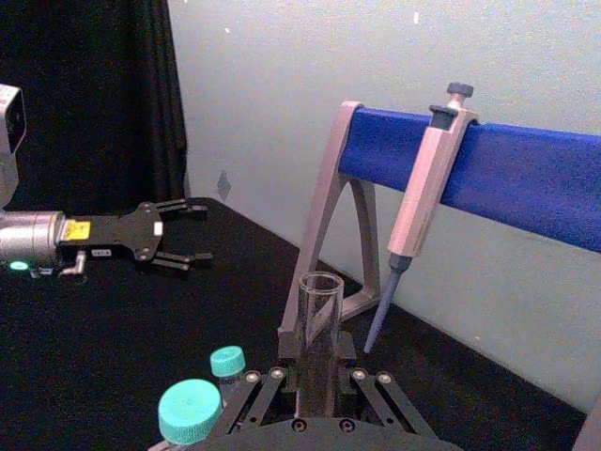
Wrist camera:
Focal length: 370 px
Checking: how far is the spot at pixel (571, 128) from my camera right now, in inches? The distance between the lens and the spot at pixel (571, 128) is 12.7 inches.
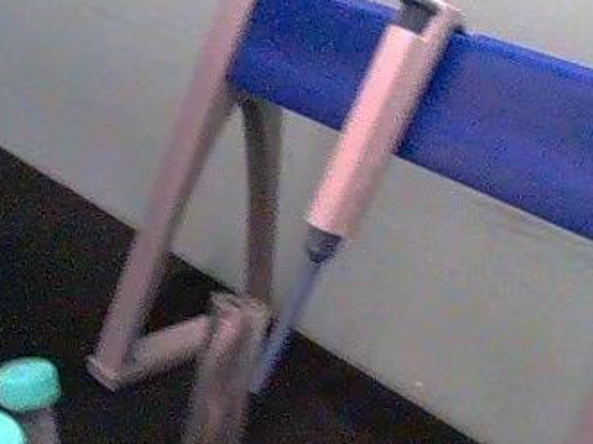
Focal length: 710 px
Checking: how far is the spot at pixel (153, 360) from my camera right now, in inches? The distance between the lens and the spot at pixel (153, 360) is 18.8 inches.
